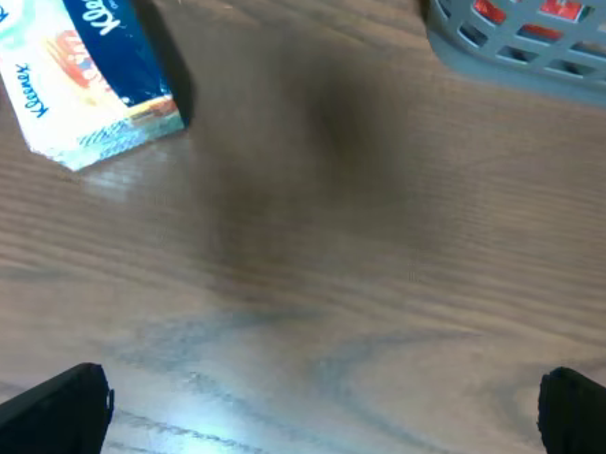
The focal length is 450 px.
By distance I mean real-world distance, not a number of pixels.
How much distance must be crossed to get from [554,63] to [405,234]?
13.5cm

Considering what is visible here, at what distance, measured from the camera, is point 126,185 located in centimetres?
27.6

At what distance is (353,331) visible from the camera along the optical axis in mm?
270

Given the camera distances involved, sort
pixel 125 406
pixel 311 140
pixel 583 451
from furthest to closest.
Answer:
1. pixel 311 140
2. pixel 125 406
3. pixel 583 451

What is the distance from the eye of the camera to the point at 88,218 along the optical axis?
0.887 ft

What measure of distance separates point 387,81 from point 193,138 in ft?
0.444

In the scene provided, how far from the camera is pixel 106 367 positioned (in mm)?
256

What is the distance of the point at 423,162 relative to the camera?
0.293 metres

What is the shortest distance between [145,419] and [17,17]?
0.729ft

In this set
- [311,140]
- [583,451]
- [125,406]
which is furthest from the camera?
[311,140]

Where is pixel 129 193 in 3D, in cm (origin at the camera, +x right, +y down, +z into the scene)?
(-10.5, -2.0, 27.5)

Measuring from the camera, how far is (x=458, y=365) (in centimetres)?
27.1

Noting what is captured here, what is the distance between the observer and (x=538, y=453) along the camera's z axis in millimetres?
264

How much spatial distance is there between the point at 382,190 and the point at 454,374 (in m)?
0.124

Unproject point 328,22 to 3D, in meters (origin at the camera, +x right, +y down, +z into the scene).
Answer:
(0.018, -0.141, 0.307)

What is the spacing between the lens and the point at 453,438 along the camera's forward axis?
26.2 centimetres

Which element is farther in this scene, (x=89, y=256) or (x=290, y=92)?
(x=290, y=92)

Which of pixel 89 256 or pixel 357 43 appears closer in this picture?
pixel 89 256

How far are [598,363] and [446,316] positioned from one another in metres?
0.107

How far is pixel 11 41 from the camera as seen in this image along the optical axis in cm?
22.8

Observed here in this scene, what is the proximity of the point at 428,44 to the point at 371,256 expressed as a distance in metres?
0.157

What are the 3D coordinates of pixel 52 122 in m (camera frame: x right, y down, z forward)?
(-0.124, -0.052, 0.225)

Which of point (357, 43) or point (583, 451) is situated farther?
point (357, 43)
